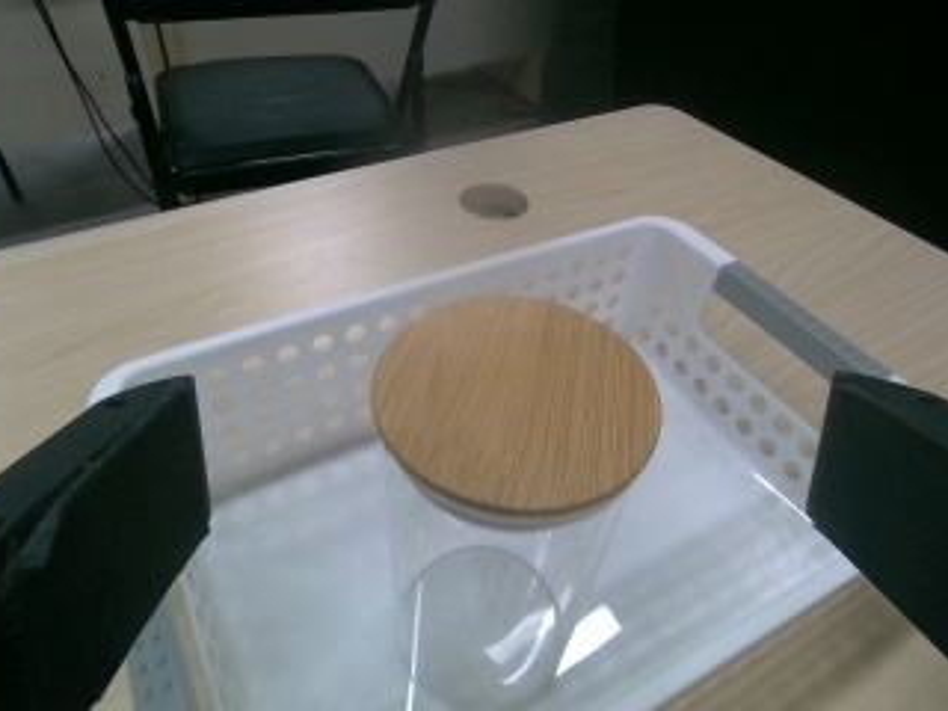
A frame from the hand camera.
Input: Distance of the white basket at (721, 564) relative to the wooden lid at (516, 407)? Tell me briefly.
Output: It comes to 164 mm.
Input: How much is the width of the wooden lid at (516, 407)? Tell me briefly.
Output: Around 66 mm across.
